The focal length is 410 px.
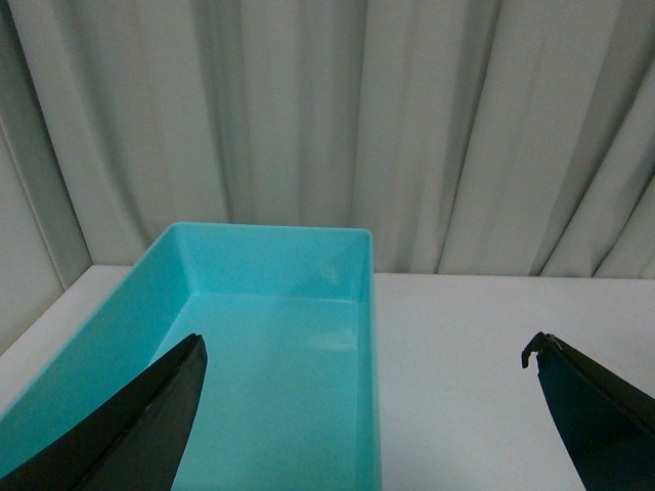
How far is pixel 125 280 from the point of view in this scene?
15.44 inches

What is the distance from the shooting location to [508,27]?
1.301ft

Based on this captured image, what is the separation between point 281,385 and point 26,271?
1.115 feet

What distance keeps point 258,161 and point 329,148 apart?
3.38 inches

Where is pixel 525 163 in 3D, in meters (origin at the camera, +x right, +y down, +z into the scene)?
(0.231, -0.103, 0.474)

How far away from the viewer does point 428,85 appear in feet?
1.424

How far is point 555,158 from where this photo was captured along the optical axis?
1.545 feet

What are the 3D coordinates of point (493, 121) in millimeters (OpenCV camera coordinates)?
(183, -143, 446)

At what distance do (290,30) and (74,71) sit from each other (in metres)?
0.236

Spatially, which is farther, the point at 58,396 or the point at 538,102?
the point at 538,102

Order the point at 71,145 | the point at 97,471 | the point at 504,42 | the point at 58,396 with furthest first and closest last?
the point at 71,145
the point at 504,42
the point at 58,396
the point at 97,471

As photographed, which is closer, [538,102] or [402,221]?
[538,102]

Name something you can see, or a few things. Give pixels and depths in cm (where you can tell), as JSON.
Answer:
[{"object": "turquoise bin", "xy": [268, 235]}, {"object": "white worktop", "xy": [481, 339], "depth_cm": 47.3}, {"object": "grey curtain", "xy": [338, 114], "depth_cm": 46.4}]

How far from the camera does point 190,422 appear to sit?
0.092 meters

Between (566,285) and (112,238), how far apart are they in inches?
25.05

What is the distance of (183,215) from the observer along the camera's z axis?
1.752ft

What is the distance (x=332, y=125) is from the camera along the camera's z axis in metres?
0.472

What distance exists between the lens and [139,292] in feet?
1.364
